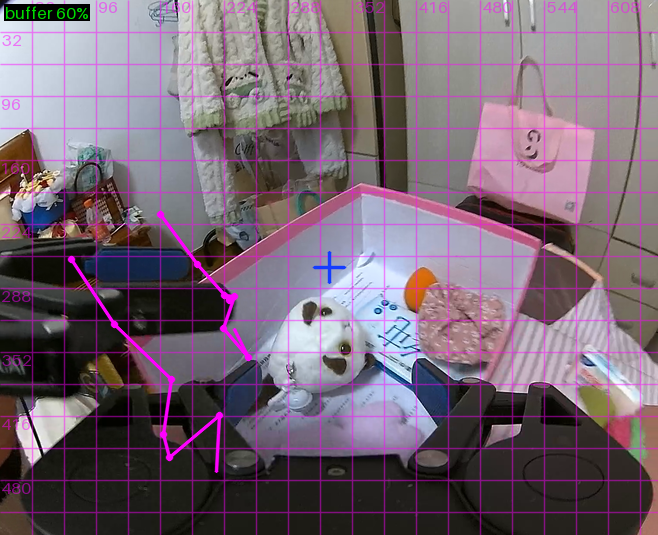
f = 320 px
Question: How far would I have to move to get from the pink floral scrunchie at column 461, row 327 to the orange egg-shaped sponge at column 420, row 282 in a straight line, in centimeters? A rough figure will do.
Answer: ~8 centimetres

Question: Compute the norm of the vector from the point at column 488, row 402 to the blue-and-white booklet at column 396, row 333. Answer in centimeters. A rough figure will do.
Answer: ~22 centimetres

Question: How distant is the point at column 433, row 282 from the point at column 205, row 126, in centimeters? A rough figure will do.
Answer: ~80 centimetres

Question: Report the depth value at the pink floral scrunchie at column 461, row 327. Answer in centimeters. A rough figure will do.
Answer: ~25 centimetres

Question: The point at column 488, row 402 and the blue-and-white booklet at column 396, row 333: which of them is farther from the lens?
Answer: The blue-and-white booklet at column 396, row 333

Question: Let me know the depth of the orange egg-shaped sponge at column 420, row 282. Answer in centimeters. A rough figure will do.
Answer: ~31 centimetres

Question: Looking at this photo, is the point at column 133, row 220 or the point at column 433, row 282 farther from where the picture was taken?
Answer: The point at column 133, row 220

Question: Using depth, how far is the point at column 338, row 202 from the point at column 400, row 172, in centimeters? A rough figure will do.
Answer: ~100 centimetres

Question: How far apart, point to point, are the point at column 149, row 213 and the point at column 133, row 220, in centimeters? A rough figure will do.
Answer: ~35 centimetres

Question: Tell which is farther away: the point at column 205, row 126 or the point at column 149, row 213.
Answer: The point at column 149, row 213

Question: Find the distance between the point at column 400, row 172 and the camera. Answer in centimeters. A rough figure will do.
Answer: ~124 centimetres

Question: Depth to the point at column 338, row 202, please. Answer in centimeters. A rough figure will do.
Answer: ~34 centimetres

